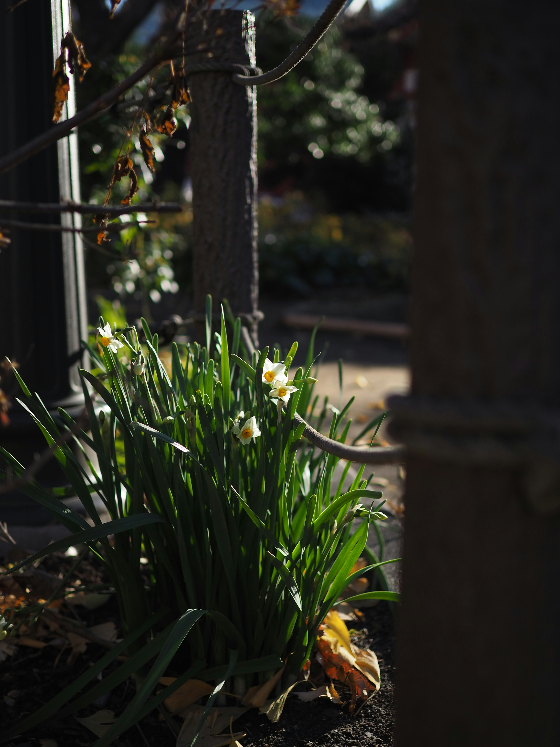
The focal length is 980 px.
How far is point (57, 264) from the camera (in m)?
1.380
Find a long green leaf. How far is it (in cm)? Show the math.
Pixel: (92, 535)
Edges: (6, 572), (155, 514)
Apparent span = sqrt((155 - 6)^2 + (572 - 514)^2) = 160 px
Actual span ≈ 14.6 cm
Depth = focal length * actual span / apparent span = 980 * 14.6 / 160 = 89.4 cm
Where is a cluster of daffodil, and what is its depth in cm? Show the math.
Pixel: (207, 506)
Edges: (144, 323), (254, 682)
Apparent span = sqrt((254 - 144)^2 + (682 - 323)^2) = 375 px
Actual span ≈ 36.9 cm
Depth = focal length * actual span / apparent span = 980 * 36.9 / 375 = 96.4 cm
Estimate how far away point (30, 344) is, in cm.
138.0
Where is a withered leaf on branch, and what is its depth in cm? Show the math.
Pixel: (60, 86)
Edges: (57, 121), (63, 45)
Apparent span = sqrt((63 - 57)^2 + (121 - 45)^2) = 76 px
Actual span ≈ 6.1 cm
Depth = focal length * actual span / apparent span = 980 * 6.1 / 76 = 78.7 cm
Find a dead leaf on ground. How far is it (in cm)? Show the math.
Pixel: (347, 659)
Edges: (323, 622), (369, 694)
Apparent span = sqrt((369 - 323)^2 + (694 - 622)^2) = 85 px
Actual span ≈ 9.0 cm
Depth = focal length * actual span / apparent span = 980 * 9.0 / 85 = 103.8 cm
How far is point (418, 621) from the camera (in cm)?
65.6
